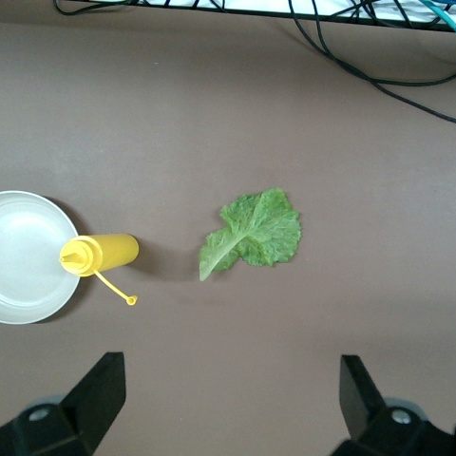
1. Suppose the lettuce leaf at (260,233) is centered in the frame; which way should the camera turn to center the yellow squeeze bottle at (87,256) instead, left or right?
Left.
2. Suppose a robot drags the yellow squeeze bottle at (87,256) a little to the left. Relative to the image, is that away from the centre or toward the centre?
Away from the centre.
